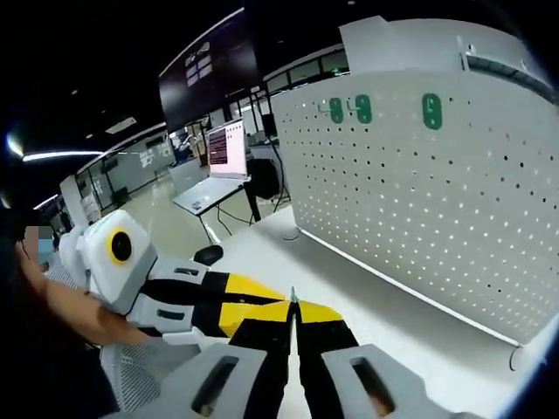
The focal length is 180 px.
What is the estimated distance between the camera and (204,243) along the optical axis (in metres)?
2.09

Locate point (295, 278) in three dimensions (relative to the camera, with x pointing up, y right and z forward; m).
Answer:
(-0.141, 0.012, 0.389)

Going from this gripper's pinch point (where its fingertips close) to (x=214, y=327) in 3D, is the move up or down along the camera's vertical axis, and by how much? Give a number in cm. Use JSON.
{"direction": "down", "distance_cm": 2.3}

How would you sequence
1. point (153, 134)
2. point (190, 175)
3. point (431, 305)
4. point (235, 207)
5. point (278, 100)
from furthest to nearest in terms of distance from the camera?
point (153, 134)
point (190, 175)
point (235, 207)
point (278, 100)
point (431, 305)

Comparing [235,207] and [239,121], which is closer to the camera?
[239,121]

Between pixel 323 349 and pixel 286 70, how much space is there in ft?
16.15

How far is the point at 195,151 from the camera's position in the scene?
13.360 feet

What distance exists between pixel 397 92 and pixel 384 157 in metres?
0.10

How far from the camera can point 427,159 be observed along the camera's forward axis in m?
0.18

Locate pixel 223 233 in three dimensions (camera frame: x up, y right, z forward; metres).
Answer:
(-0.237, -0.842, 2.205)

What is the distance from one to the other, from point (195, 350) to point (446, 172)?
496mm

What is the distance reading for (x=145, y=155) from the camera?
4275mm

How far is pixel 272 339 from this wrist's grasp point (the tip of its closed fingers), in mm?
68

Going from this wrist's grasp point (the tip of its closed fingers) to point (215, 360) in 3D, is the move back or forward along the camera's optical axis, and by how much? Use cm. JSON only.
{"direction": "back", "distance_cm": 8.2}

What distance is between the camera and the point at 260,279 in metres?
0.40

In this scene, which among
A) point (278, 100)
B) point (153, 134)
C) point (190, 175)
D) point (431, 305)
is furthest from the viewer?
point (153, 134)

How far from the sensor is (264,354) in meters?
0.05

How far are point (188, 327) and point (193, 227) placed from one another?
9.177ft

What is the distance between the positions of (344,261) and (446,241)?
0.24 m

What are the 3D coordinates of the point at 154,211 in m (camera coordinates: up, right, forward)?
(0.073, -3.316, 3.612)

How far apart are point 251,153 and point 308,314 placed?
3224 mm

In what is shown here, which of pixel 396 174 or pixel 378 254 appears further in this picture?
pixel 378 254

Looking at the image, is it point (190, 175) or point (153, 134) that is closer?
point (190, 175)

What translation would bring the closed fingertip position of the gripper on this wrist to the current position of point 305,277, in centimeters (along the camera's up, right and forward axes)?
(-8.2, 2.2, 26.2)

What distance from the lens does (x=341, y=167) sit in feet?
1.02

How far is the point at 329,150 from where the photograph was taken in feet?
1.04

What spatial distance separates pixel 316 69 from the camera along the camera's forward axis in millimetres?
3093
